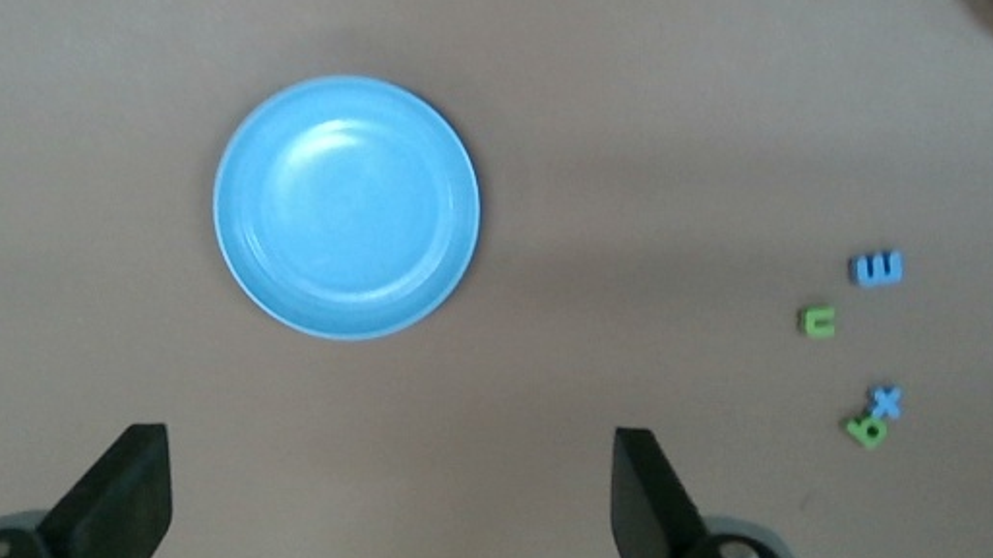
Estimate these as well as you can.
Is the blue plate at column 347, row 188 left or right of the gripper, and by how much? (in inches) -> Left 2.4 in
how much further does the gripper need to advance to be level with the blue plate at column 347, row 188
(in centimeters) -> Approx. 42.3 cm
